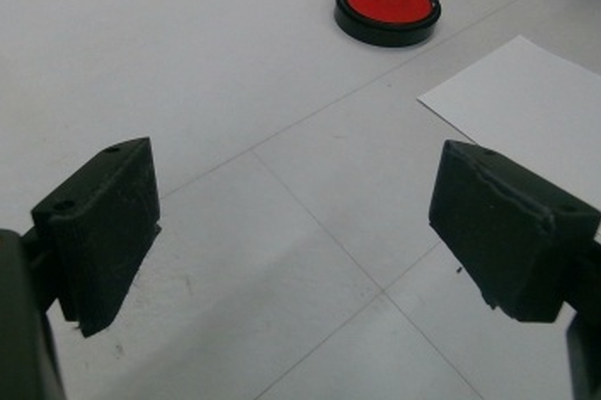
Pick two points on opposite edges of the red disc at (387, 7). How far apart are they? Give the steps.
Actual span ≈ 5.1 cm
Edges: (353, 7), (431, 7)
Span in the image = 431 − 353 = 78 px
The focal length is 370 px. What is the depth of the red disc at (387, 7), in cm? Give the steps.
Depth = focal length × actual span / span in the image = 370 × 5.1 / 78 = 24.2 cm
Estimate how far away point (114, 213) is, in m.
0.08
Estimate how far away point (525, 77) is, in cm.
22.0
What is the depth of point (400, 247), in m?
0.16
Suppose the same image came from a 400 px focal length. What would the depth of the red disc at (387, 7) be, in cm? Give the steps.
Depth = focal length × actual span / span in the image = 400 × 5.1 / 78 = 26.2 cm
